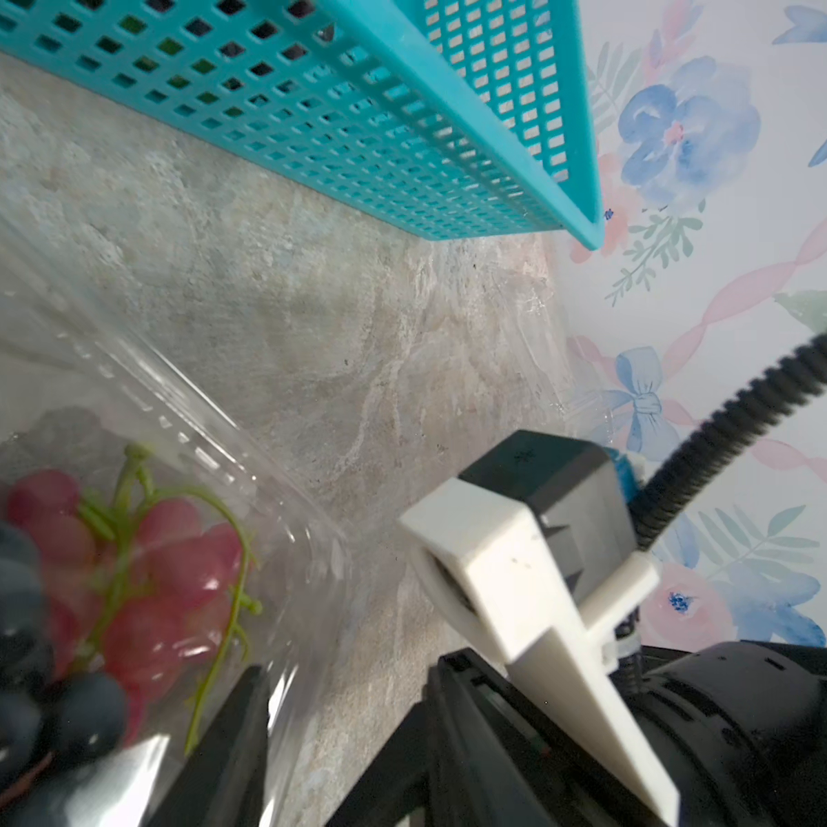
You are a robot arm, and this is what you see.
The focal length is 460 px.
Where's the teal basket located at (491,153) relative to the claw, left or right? Right
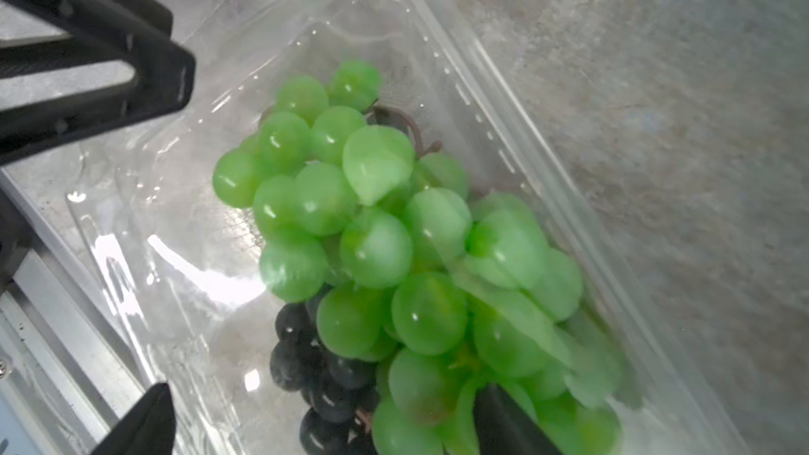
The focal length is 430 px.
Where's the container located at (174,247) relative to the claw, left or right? Left
